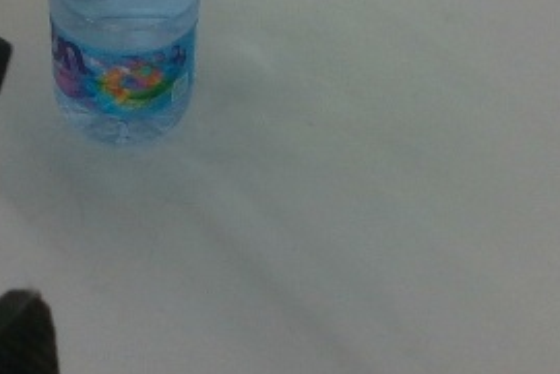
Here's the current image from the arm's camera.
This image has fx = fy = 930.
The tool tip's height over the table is 220 millimetres.
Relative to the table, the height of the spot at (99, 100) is 42 millimetres.
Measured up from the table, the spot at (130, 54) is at 71 millimetres.
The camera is 320 millimetres above the table.
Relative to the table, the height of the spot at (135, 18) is 87 millimetres.
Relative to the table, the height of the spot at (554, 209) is 0 millimetres.
